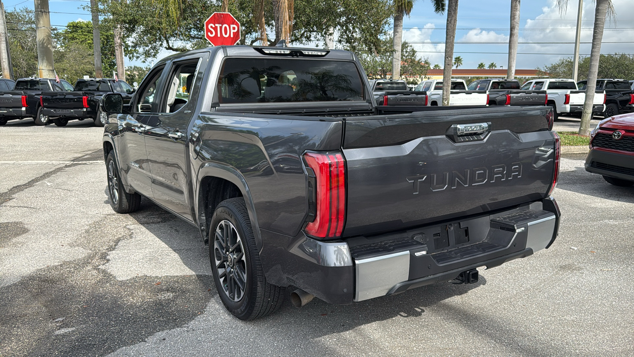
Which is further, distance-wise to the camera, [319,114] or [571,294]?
[319,114]

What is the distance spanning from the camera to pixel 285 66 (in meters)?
4.48

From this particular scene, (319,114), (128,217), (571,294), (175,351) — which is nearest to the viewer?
(175,351)

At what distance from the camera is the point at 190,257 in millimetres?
4766

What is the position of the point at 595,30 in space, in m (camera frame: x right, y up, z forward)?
(7.13, 3.79, 12.97)

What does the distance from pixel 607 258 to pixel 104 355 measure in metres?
4.31

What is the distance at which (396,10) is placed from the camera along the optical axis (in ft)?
84.6

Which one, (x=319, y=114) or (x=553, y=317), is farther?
(x=319, y=114)

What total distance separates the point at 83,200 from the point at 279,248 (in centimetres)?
517

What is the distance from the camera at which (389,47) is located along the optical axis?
27.3 metres

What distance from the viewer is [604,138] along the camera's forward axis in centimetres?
725

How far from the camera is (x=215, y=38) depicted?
995cm

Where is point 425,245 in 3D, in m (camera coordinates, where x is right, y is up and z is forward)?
(0.61, -0.38, 2.85)

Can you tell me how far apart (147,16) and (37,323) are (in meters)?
18.8

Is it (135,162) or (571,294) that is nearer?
(571,294)

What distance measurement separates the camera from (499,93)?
68.6ft

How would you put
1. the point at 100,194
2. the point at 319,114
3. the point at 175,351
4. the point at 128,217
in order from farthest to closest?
the point at 100,194 > the point at 128,217 > the point at 319,114 > the point at 175,351

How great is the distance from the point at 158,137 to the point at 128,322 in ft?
5.70

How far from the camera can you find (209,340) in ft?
10.6

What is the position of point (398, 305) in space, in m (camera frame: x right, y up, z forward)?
(0.60, -0.93, 3.71)

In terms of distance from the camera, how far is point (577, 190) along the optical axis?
7.59m

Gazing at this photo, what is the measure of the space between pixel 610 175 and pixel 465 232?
16.5 ft

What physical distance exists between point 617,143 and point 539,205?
4.44m
